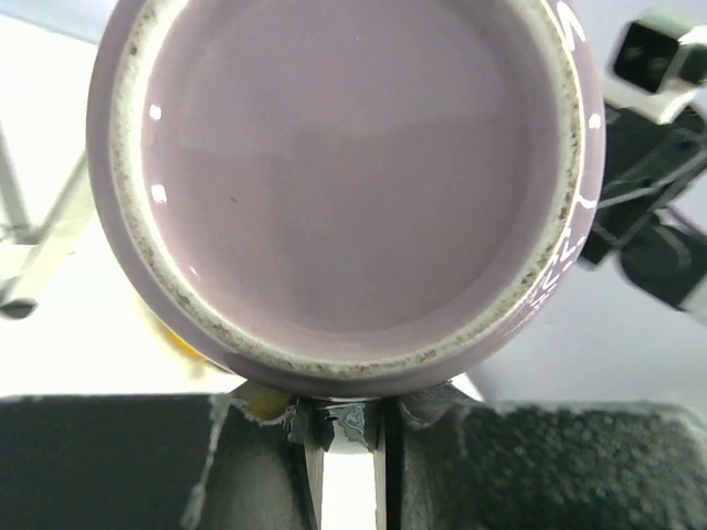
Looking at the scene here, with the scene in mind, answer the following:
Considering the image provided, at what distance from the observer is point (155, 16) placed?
69mm

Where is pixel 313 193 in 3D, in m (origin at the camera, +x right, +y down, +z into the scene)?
(-0.007, -0.013, 0.076)

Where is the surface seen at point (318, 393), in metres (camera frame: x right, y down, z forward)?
(-0.006, 0.022, 0.077)

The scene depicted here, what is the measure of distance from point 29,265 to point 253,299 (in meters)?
0.253

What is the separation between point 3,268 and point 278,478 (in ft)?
0.898

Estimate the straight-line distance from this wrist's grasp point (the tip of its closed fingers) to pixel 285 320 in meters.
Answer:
0.074

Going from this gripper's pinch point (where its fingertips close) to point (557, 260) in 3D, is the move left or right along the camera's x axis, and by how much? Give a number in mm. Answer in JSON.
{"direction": "right", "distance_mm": 34}

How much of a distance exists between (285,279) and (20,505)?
51 millimetres

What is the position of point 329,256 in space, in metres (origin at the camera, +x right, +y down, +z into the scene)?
(-0.004, -0.002, 0.076)

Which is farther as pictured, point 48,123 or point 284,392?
point 48,123

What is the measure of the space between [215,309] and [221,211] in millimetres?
18

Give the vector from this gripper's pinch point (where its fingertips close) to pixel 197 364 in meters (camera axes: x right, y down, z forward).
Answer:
(-0.133, 0.063, 0.216)

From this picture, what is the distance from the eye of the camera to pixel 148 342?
1.138 feet

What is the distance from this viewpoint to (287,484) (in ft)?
0.203

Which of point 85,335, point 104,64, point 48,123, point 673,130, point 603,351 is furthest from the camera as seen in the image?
point 603,351

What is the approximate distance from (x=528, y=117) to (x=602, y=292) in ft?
2.231

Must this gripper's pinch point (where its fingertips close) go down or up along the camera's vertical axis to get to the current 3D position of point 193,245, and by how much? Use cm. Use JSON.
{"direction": "up", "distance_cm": 2.2}

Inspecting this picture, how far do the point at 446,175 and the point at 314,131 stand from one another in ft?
0.079

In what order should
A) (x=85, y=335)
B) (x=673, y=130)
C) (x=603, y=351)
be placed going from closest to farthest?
(x=673, y=130) < (x=85, y=335) < (x=603, y=351)

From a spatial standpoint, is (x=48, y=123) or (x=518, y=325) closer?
(x=518, y=325)

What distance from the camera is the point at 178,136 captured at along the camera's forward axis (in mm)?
75

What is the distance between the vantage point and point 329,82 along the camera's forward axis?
0.074m

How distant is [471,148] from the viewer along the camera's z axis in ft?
0.245

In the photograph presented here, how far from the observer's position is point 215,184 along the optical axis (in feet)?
0.253

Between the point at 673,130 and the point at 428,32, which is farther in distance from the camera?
the point at 673,130

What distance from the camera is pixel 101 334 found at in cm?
32.2

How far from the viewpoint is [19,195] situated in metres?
0.338
